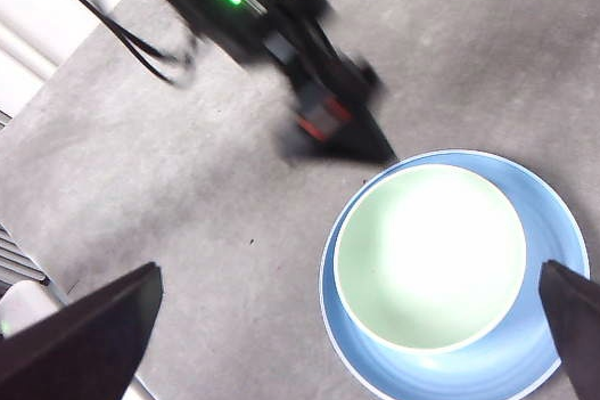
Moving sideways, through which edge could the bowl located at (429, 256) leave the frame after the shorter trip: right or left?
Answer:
Right
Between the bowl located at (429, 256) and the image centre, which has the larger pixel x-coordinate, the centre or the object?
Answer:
The object
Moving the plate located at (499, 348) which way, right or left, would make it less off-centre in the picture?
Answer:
Left
